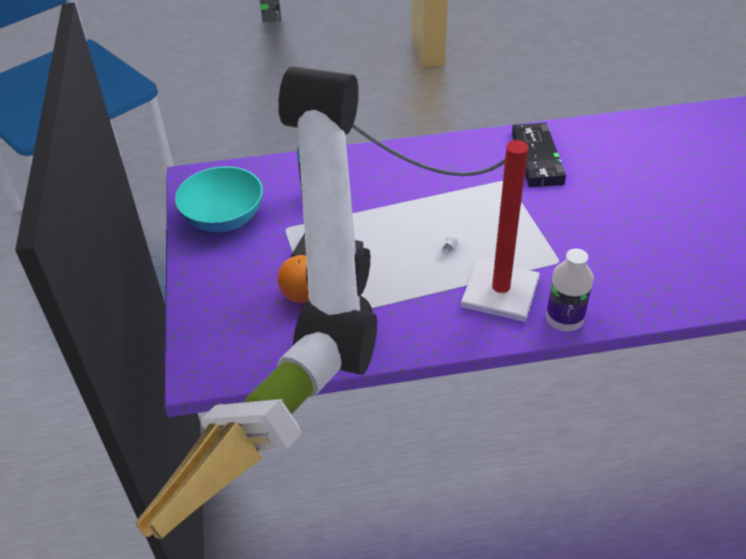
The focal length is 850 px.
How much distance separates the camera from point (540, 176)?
1508 mm

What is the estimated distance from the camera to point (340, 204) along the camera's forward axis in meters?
0.941

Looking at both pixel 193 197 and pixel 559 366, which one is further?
pixel 559 366

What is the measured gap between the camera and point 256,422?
2.599ft

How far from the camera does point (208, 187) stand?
4.953 feet

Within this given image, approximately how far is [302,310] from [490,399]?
4.517ft

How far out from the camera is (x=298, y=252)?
139.8 centimetres

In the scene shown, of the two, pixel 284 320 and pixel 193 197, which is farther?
pixel 193 197

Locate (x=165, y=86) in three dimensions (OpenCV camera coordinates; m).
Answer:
(-0.806, -0.752, 3.296)

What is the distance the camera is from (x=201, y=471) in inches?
30.40

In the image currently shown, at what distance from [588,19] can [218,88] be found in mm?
1572

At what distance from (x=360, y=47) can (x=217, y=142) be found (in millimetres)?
798

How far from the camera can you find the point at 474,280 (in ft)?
4.398

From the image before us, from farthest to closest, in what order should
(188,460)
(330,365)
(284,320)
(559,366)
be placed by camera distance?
(559,366), (284,320), (330,365), (188,460)

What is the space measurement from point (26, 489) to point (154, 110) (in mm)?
1112

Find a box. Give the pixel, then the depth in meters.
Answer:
[540,155], 1.552 meters

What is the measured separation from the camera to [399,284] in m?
1.360

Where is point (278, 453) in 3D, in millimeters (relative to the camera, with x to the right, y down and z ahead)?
(-236, 433, 2112)

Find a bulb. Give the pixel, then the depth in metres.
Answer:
[449,243], 1.398 metres
